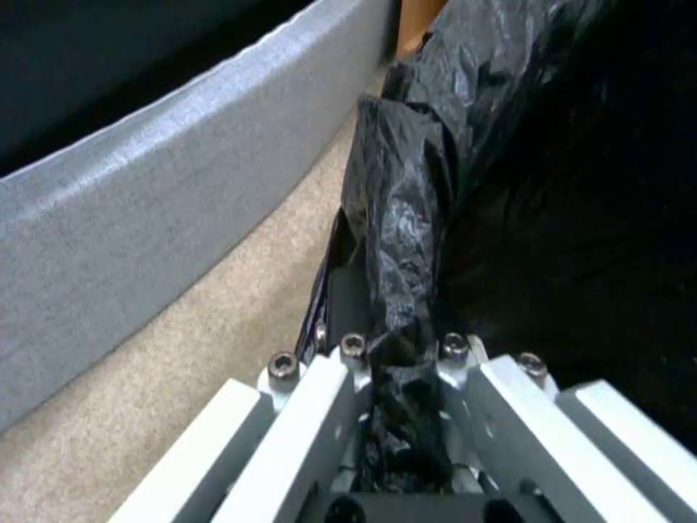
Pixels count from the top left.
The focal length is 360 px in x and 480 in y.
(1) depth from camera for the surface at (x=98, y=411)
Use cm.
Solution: 39.0 cm
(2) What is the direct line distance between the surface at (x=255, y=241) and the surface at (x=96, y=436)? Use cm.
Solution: 25.7 cm
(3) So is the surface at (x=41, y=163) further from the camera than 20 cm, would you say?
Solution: yes
